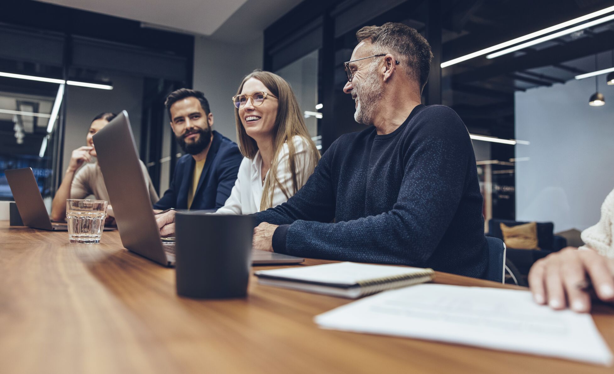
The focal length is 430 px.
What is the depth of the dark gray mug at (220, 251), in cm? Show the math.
Endpoints: (213, 213), (213, 299)
Actual span ≈ 9.5 cm
Apparent span = 299 - 213 = 86 px
Depth = focal length × actual span / apparent span = 430 × 9.5 / 86 = 47.5 cm
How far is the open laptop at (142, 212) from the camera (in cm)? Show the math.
Endpoints: (120, 113), (302, 262)
Actual span ≈ 42.4 cm
Apparent span = √((302 - 120)² + (262 - 113)²) = 235 px
Depth = focal length × actual span / apparent span = 430 × 42.4 / 235 = 77.6 cm
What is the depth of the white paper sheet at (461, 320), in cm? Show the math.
Endpoints: (315, 316), (611, 354)
Actual span ≈ 25.3 cm
Apparent span = √((611 - 315)² + (354 - 316)²) = 298 px
Depth = focal length × actual span / apparent span = 430 × 25.3 / 298 = 36.5 cm
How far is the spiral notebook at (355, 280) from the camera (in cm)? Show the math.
Endpoints: (258, 280), (430, 280)
Actual span ≈ 21.5 cm
Apparent span = 430 - 258 = 172 px
Depth = focal length × actual span / apparent span = 430 × 21.5 / 172 = 53.8 cm
